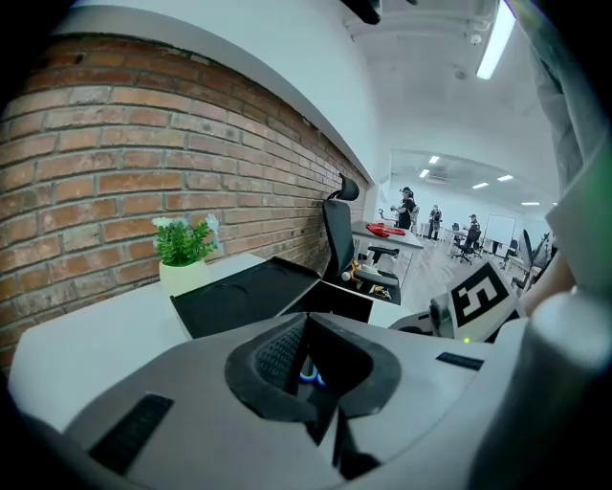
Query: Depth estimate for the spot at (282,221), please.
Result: 75.9 centimeters
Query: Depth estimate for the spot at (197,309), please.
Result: 16.8 centimeters
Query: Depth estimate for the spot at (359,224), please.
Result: 188.3 centimeters
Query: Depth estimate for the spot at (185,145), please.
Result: 30.3 centimeters
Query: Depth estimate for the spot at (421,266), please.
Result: 262.9 centimeters
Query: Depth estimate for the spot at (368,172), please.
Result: 174.1 centimeters
